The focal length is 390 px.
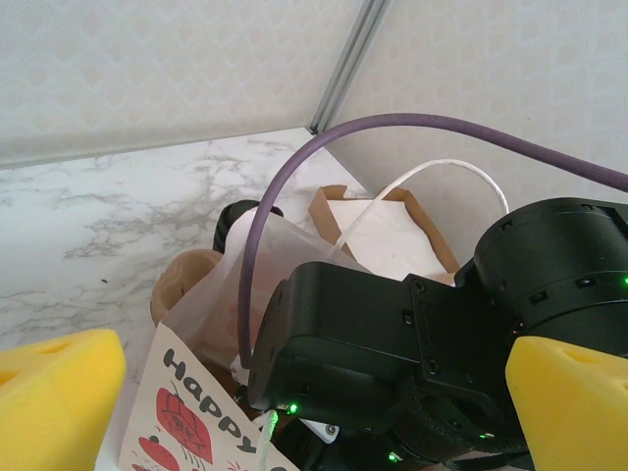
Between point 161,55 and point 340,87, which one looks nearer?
point 161,55

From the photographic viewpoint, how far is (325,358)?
0.14m

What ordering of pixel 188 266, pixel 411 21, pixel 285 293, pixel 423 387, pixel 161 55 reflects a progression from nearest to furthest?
pixel 423 387 < pixel 285 293 < pixel 188 266 < pixel 161 55 < pixel 411 21

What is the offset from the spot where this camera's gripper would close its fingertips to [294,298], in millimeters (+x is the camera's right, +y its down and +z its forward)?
(-8, -5, 53)

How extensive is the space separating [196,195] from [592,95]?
617 millimetres

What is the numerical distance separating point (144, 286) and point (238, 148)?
13.93 inches

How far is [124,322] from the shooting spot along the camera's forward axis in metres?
0.44

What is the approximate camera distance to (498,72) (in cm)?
63.9

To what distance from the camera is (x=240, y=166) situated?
707mm

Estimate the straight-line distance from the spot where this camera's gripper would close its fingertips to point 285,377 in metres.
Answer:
0.06

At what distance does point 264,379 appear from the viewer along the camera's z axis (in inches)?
5.94

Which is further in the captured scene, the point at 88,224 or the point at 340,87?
the point at 340,87

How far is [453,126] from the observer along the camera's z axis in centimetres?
20.9

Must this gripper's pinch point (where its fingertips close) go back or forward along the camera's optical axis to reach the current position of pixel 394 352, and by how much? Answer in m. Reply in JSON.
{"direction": "forward", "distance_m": 0.045}

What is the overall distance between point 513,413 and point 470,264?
0.07 m

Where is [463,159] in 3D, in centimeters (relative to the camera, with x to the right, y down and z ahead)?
(28.6, -14.1, 72.5)

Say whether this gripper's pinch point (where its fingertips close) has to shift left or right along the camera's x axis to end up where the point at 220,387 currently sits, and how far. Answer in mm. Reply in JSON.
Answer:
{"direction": "left", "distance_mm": 47}

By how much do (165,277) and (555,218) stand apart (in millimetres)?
372

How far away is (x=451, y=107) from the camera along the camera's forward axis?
71.4 cm

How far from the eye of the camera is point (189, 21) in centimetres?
54.9

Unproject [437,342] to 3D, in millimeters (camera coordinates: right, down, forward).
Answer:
(48, 42, 148)

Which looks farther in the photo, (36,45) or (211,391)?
(36,45)

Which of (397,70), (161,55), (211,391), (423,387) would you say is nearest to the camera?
(423,387)

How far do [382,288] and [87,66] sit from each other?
1.765 feet

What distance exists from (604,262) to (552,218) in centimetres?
2.4

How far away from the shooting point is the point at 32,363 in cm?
7.3

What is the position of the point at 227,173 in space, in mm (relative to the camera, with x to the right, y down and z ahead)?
(-151, -107, 680)
